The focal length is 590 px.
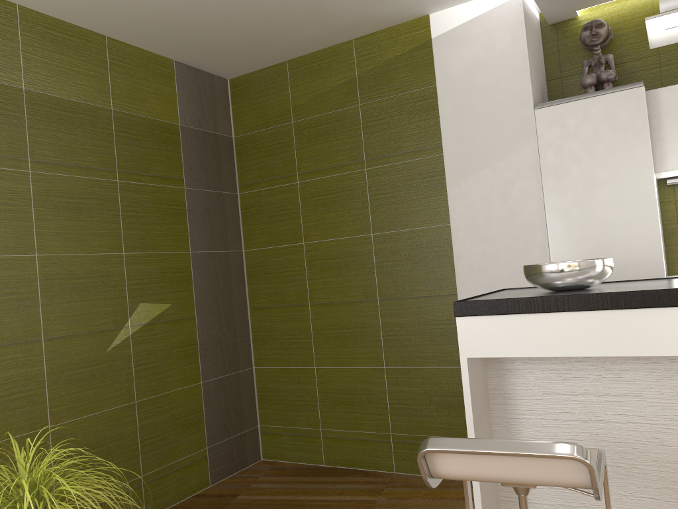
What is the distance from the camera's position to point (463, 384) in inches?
80.1

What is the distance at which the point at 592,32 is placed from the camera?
3.28 metres

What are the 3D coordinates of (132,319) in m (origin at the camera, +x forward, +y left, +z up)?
(3.34, 1.18, -0.37)

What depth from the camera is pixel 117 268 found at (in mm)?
3283

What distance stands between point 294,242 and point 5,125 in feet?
6.05

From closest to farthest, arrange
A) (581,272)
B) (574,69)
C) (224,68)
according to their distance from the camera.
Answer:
(581,272)
(574,69)
(224,68)

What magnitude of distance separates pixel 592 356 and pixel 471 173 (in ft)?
5.23

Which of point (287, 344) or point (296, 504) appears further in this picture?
point (287, 344)

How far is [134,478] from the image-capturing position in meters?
3.24

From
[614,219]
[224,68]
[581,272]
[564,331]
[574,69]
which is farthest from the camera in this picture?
[224,68]

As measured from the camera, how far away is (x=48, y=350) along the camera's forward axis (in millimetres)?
2888

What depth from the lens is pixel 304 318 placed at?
13.1 feet

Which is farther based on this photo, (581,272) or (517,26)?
(517,26)

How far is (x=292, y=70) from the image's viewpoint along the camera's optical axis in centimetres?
399

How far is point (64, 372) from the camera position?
295 centimetres

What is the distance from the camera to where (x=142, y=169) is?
3.51 m

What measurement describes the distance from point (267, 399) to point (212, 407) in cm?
46

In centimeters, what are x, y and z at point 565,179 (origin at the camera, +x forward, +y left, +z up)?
(313, -121, 40)

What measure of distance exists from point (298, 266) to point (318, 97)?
1.14 meters

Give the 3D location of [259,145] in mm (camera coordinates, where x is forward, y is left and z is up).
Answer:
(4150, 564, 770)

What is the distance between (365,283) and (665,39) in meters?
2.15

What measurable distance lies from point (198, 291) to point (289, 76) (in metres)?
1.58
